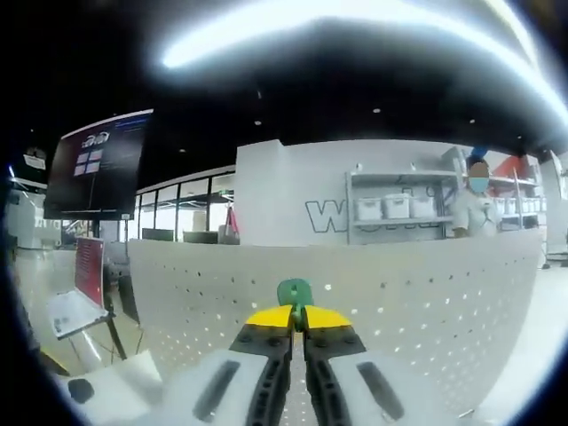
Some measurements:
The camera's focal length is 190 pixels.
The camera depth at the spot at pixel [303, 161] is 2.8 m.
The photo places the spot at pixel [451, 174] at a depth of 1.7 m.
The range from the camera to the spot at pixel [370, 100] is 1.9 m.
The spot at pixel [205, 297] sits 0.2 m from the camera.
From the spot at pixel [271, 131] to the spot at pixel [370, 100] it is 1.5 m.
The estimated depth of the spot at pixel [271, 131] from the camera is 2.7 m.
